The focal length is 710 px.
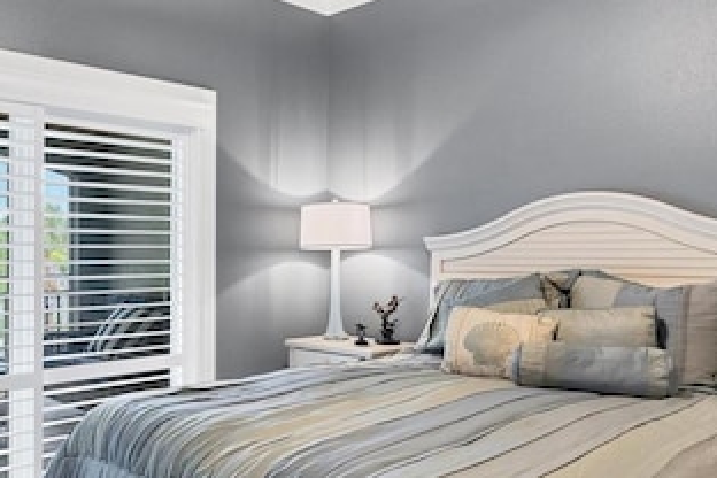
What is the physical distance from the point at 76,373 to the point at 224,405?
1493 mm

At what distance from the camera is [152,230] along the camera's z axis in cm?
375

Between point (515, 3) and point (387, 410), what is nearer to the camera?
point (387, 410)

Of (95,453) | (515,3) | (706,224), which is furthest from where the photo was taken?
(515,3)

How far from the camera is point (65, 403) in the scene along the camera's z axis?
333 cm

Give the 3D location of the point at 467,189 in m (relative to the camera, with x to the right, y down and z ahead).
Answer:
(0.58, -0.26, 3.99)

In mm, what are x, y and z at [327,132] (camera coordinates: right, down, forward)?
(-220, -690, 4677)

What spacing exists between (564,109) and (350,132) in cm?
141

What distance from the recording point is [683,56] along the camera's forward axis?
3283mm

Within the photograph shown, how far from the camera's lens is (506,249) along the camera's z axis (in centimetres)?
372

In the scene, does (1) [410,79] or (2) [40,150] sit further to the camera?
(1) [410,79]

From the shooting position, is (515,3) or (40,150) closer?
(40,150)

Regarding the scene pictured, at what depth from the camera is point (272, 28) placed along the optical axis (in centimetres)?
435

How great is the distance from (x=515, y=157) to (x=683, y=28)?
3.05ft

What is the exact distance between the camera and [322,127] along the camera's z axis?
4.65 meters

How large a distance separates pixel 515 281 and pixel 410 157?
1.26 meters

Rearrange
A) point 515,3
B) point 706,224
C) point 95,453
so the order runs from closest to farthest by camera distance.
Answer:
1. point 95,453
2. point 706,224
3. point 515,3

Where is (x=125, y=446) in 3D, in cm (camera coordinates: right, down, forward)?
(-71, 63, 206)

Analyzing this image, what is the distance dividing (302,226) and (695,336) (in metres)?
2.22

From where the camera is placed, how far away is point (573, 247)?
3490 millimetres

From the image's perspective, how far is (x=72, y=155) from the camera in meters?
3.36

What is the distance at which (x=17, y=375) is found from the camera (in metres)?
3.12

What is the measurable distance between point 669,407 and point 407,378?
89cm
